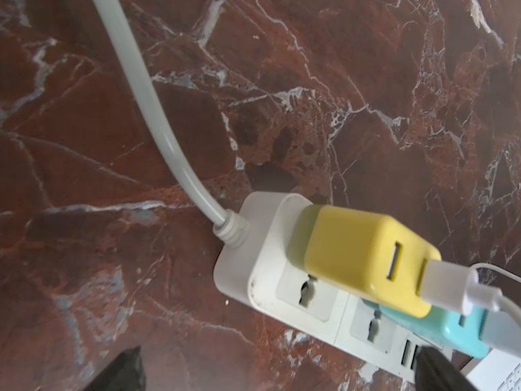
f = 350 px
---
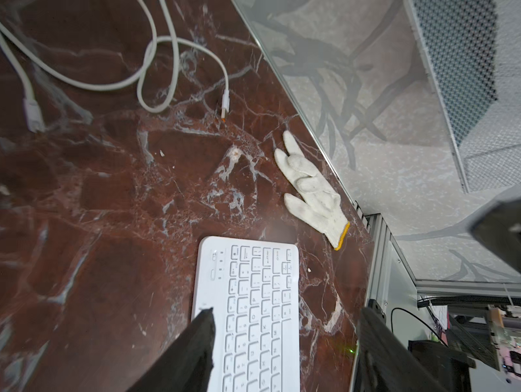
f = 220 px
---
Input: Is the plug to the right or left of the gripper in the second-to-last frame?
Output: right
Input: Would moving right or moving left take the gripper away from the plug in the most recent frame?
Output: right
